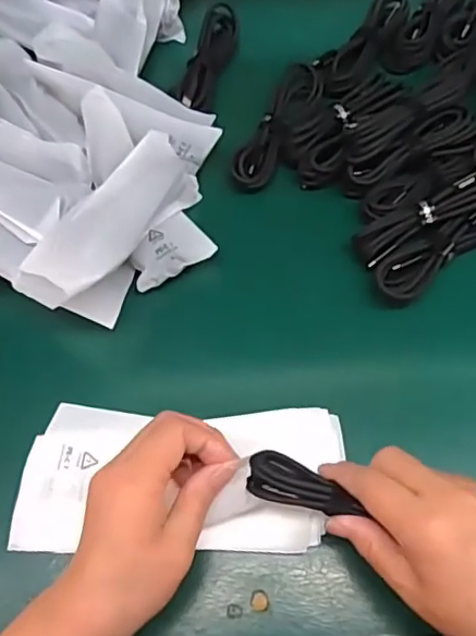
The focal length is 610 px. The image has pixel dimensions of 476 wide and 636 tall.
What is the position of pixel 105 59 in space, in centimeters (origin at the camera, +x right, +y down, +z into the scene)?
(-10.3, -20.0, 49.6)

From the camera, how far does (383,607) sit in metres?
0.346

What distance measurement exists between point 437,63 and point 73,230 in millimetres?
330

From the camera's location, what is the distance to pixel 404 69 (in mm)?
513

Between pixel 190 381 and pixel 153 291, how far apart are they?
70 millimetres

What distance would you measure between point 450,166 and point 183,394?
0.263m

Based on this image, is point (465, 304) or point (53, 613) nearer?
point (53, 613)

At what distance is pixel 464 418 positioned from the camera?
41.2 centimetres

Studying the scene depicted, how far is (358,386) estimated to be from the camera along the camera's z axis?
439mm

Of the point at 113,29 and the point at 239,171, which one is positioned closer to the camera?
the point at 239,171

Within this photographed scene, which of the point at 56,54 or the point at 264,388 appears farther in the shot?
the point at 56,54

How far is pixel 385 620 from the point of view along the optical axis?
34.3 cm

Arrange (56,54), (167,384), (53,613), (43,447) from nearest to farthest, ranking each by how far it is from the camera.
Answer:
(53,613), (43,447), (167,384), (56,54)

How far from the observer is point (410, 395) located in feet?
1.403

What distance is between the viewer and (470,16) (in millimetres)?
524

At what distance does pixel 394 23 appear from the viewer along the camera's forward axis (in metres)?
0.528

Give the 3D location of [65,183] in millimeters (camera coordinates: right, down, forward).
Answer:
(-118, -91, 431)

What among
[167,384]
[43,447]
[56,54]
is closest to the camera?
[43,447]

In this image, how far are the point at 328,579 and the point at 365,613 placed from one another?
28mm

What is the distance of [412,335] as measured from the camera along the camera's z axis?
17.10 inches

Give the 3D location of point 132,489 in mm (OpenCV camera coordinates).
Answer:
(-53, 86, 302)

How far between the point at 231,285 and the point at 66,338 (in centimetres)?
12.3

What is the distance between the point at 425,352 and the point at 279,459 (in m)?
0.150
